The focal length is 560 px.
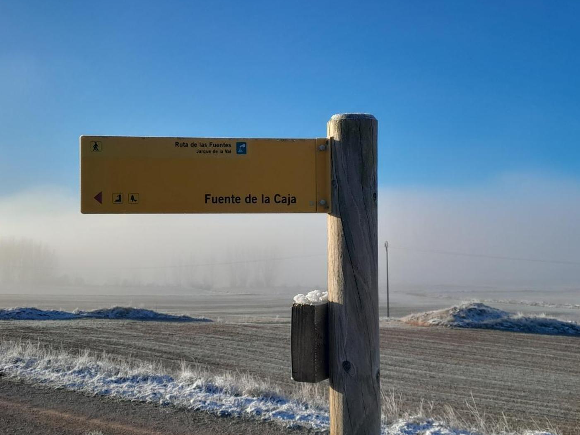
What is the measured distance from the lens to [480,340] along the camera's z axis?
836 inches

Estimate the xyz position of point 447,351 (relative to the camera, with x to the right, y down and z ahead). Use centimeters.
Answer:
(494, 421, 1784)

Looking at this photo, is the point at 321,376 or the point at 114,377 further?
the point at 114,377

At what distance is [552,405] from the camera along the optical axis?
10413 mm

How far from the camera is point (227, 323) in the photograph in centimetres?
2509

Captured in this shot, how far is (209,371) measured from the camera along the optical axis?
1204 centimetres

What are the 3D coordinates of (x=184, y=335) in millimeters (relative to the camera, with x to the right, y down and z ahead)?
(-3608, 4014, 19130)

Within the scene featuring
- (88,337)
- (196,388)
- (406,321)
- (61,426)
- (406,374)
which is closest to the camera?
(61,426)

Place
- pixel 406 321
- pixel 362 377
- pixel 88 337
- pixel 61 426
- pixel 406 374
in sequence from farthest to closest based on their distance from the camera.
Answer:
pixel 406 321 > pixel 88 337 > pixel 406 374 > pixel 61 426 > pixel 362 377

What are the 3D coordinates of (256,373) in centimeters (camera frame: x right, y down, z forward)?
(-72, 340, 1225)

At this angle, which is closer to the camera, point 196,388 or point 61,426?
point 61,426

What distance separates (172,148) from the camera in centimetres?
275

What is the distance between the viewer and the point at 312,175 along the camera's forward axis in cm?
278

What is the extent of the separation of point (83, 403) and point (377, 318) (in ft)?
15.6

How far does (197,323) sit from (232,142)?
22398 mm

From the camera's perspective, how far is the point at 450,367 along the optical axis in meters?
14.7

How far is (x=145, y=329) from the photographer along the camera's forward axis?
20.2m

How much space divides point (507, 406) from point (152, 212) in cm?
921

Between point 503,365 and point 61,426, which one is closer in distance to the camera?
point 61,426

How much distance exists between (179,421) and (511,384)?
925 centimetres

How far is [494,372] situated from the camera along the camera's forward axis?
14248mm

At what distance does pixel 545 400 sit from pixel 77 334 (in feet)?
43.3

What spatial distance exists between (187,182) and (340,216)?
760 mm
